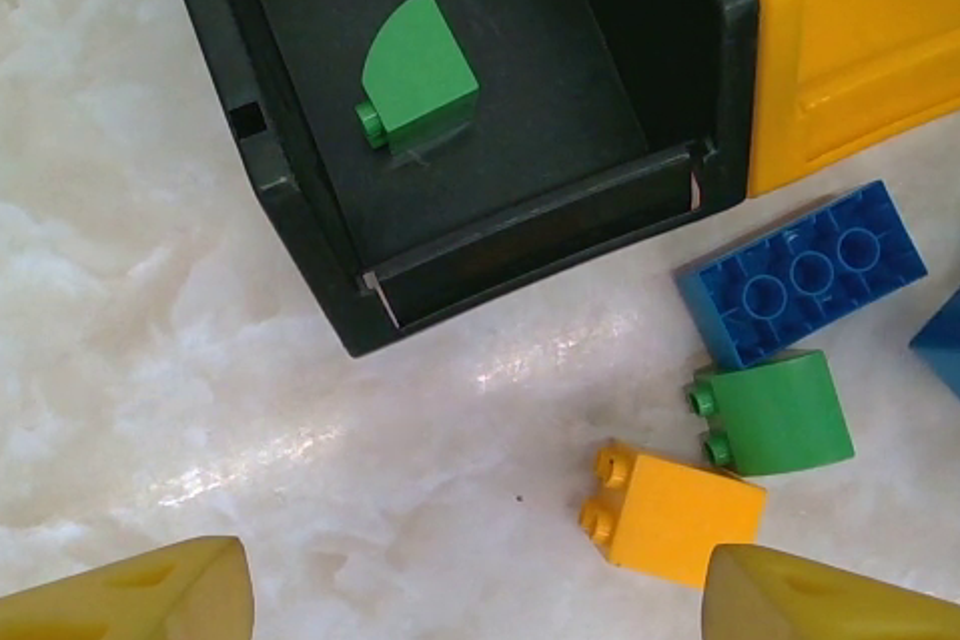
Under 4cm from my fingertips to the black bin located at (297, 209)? No.
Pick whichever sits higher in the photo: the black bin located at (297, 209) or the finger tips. The black bin located at (297, 209).
